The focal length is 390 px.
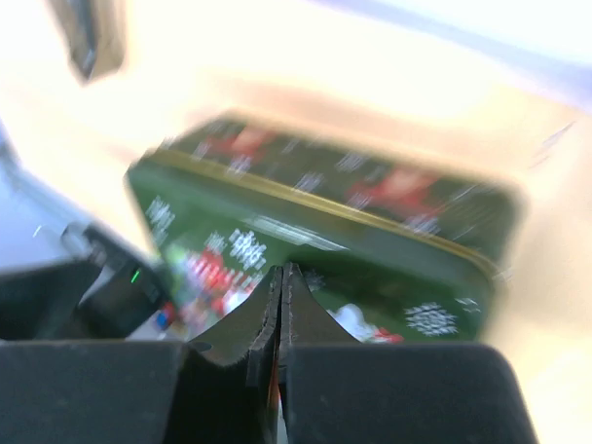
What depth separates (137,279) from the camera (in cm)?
42.0

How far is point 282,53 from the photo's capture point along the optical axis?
0.176 metres

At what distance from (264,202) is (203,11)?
104 mm

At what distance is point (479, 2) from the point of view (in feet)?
0.408

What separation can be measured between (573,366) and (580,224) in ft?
0.271

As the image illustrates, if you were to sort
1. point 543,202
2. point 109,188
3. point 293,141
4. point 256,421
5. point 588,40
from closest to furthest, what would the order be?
point 256,421 < point 588,40 < point 543,202 < point 293,141 < point 109,188

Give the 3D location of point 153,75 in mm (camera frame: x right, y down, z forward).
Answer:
(-86, -88, 230)

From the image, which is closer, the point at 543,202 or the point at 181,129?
the point at 543,202

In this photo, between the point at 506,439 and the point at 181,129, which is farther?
the point at 181,129

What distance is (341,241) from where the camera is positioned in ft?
0.444

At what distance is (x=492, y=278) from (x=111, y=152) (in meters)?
0.290

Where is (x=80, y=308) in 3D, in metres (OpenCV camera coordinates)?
(-0.223, 0.089, 0.396)

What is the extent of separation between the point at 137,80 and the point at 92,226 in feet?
0.778

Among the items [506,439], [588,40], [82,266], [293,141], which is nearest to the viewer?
[506,439]

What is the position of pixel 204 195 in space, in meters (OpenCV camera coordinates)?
(-0.039, -0.011, 0.165)

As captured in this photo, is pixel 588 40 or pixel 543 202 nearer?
pixel 588 40

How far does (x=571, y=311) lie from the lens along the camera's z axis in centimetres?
16.9

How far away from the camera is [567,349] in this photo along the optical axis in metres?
0.180

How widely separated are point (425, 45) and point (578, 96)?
5.3 centimetres

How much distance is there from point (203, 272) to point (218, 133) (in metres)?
0.072

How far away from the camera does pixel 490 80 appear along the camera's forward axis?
13.6 centimetres

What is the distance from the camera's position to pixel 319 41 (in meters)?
0.163

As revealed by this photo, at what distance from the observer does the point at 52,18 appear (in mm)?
251
